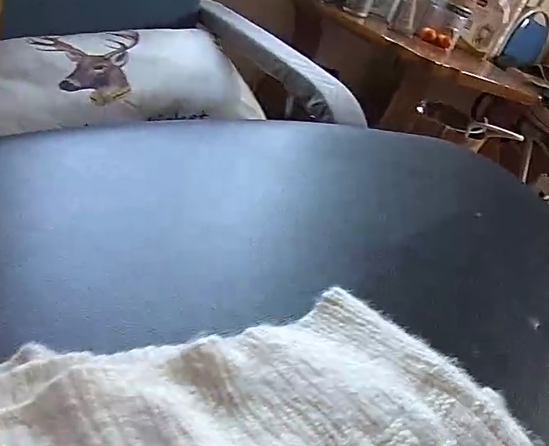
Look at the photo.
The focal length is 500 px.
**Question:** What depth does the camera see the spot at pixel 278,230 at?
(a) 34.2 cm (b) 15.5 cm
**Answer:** a

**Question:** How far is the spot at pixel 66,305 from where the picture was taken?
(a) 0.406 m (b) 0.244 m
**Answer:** b

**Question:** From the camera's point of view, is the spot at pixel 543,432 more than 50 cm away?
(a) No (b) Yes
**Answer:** a

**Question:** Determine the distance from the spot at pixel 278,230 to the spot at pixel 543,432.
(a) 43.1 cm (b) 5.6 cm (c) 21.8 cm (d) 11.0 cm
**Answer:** c

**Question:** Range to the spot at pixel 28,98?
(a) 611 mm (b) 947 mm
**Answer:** a

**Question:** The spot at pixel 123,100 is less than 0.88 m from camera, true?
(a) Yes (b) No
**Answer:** a

